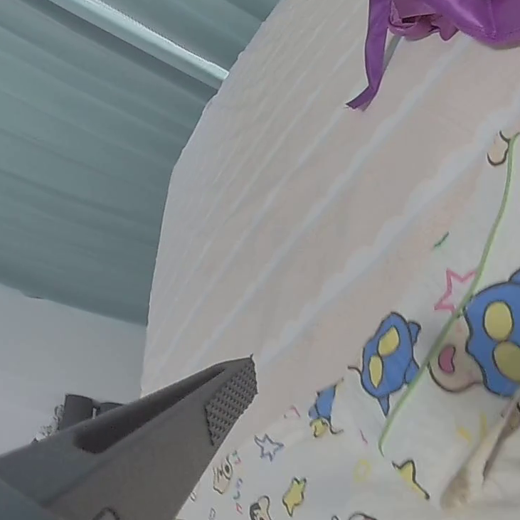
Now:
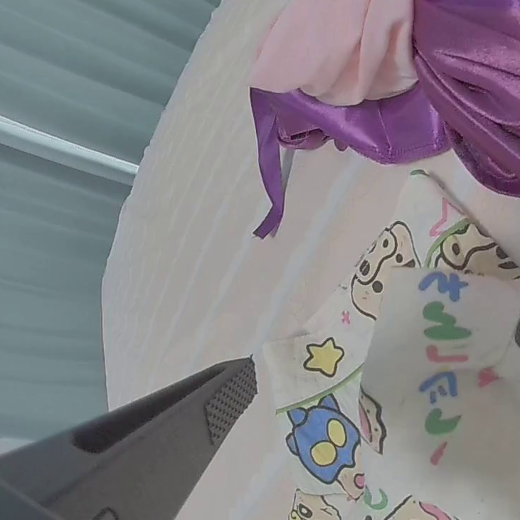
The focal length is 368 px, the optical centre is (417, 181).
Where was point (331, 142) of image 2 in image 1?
[437, 32]
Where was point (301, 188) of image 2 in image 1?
[400, 71]
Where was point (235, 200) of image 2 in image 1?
[331, 85]
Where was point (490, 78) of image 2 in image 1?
out of view
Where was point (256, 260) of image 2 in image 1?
[343, 130]
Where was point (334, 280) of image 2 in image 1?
[417, 142]
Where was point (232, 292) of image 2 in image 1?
[311, 161]
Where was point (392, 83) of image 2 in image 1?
out of view
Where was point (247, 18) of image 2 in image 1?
out of view
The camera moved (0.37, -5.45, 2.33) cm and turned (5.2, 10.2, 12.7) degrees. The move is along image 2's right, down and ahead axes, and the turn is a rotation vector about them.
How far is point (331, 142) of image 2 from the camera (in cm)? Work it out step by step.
Match in image 1: (437, 32)
Lens distortion: too large to triangulate
Depth ≈ 24.7 cm
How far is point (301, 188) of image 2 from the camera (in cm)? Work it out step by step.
Match in image 1: (400, 71)
Lens distortion: small
Corrected for the turn = (400, 71) rotated by (-5.2, -10.2, -12.7) degrees = (314, 117)
Disparity in y = 117 - 188 = -71 px
Pixels from centre = 117 - 181 = -64 px
Depth = (focal length * move down - pixels from centre * move ahead) / disparity = (368 * (-5.45) - (-64) * 2.33) / (-71) = (-2005.6 - (-149.12)) / (-71) = -1856.48 / (-71) = 26.1 cm
